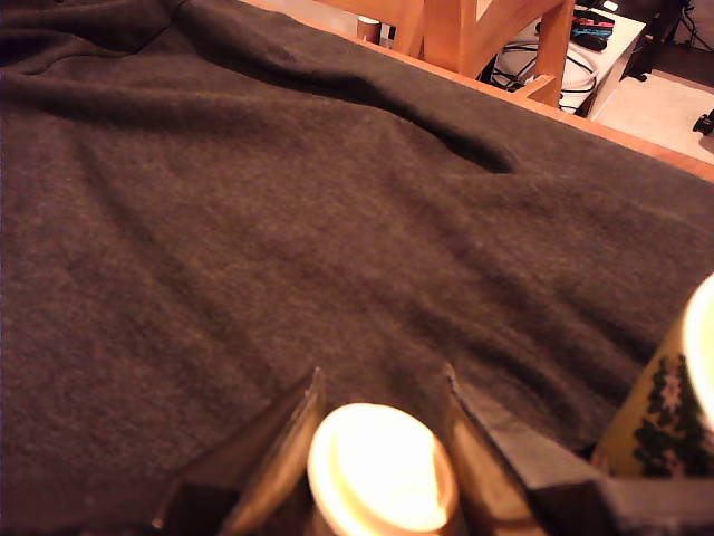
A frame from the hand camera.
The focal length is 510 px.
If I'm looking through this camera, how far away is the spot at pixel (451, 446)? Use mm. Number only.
117
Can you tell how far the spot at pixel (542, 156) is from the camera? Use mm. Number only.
275
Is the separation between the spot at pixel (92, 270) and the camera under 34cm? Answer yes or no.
Yes.
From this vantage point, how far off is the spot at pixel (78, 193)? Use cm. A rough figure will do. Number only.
22
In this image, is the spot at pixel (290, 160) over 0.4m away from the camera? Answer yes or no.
No.
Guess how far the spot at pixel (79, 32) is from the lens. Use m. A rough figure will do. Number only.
0.30
